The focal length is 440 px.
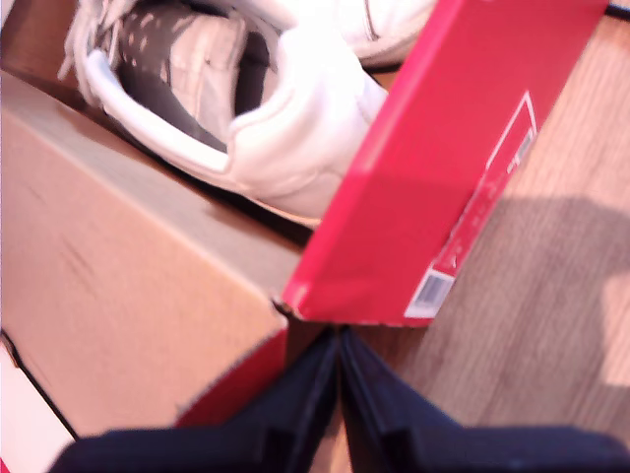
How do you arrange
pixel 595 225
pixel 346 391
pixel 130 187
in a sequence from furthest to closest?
1. pixel 595 225
2. pixel 130 187
3. pixel 346 391

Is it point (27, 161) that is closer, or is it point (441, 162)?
point (441, 162)

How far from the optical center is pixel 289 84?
146 millimetres

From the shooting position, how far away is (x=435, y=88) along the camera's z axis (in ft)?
0.350

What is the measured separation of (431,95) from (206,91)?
0.486 feet

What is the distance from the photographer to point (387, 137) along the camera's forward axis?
0.101m

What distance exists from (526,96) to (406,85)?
0.249 ft

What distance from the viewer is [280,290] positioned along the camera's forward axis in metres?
0.113

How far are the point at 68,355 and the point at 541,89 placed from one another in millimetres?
248

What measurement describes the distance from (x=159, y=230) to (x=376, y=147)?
0.070 meters

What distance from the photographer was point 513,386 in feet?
0.580

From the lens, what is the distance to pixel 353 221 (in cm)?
10.6

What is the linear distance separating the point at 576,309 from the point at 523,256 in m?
0.028

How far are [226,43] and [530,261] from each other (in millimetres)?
171

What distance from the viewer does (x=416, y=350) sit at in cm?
19.8

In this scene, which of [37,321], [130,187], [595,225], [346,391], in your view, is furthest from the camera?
[37,321]

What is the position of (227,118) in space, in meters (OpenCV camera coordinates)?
(-0.049, -0.063, 0.221)

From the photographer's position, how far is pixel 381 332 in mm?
207

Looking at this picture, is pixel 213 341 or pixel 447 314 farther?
pixel 447 314

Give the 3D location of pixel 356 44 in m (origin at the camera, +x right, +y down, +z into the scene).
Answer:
(0.014, -0.091, 0.202)

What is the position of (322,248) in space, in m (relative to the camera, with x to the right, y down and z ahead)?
(-0.001, 0.001, 0.103)

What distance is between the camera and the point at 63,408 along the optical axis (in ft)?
0.888
